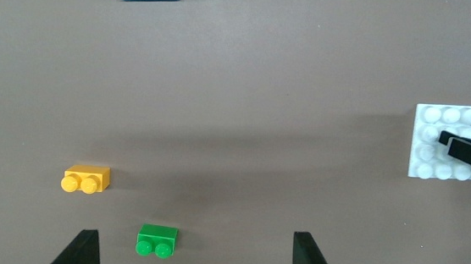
Prompt: If you had to point to where the yellow block at (x=85, y=178) isn't, would you point right or left of centre? Format: JSON
Response: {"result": "right"}

Prompt: Would pulling the yellow block at (x=85, y=178) to the left bring it closer to the centre of the photo? Format: JSON
Response: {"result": "no"}

